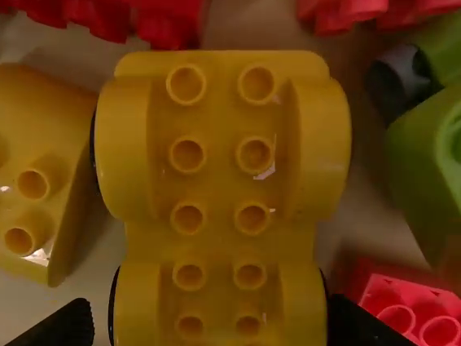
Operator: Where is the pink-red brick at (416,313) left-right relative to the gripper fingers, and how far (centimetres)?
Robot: right by 6.8 cm
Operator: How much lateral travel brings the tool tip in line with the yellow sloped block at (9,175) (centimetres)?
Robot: left by 5.2 cm
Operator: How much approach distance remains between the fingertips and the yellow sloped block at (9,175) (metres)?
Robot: 0.006 m
